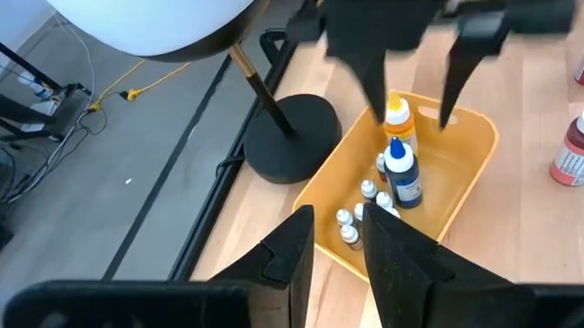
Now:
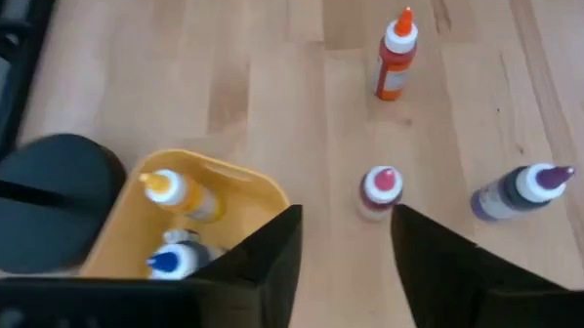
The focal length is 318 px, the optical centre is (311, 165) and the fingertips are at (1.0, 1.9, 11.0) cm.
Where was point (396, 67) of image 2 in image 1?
out of view
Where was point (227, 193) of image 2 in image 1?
[424, 144]
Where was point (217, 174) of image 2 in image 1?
[425, 118]
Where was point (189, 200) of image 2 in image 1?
[410, 124]
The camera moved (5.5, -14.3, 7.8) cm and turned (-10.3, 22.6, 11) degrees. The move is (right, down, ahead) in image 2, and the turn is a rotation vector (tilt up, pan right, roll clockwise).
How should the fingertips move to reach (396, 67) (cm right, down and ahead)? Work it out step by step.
In image 1: out of view, so can't triangulate
Depth ≈ 30.9 cm
Right of the camera = (x - centre x) * depth / focal length = (396 - 311) * 30.9 / 318 = 8.3 cm
Down from the camera = (y - centre y) * depth / focal length = (67 - 165) * 30.9 / 318 = -9.5 cm
From the fingertips = (right, down, depth) - fingertips = (8.3, -9.5, 30.9) - (1.0, 1.9, 11.0) = (7.3, -11.4, 19.9) cm
Would the fingertips close on that exact spot? no
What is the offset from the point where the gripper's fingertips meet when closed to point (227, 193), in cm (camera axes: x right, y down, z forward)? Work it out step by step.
In image 1: (424, 144)
Lens distortion: small
With the camera's turn undone = (424, 144) rotated by (10.3, -22.6, -11) degrees = (285, 79)
Parallax in y = 79 - 193 = -114 px
Pixels from centre = 79 - 165 = -86 px
Depth = (focal length * move down - pixels from centre * move ahead) / parallax = (318 * (-14.3) - (-86) * 7.8) / (-114) = (-4547.4 - (-670.8)) / (-114) = -3876.6 / (-114) = 34.0 cm
Right of the camera = (x - centre x) * depth / focal length = (227 - 311) * 34.0 / 318 = -9.0 cm
Down from the camera = (y - centre y) * depth / focal length = (193 - 165) * 34.0 / 318 = 3.0 cm
From the fingertips = (right, down, depth) - fingertips = (-9.0, 3.0, 34.0) - (1.0, 1.9, 11.0) = (-10.0, 1.1, 23.0) cm
Would the fingertips close on that exact spot? no
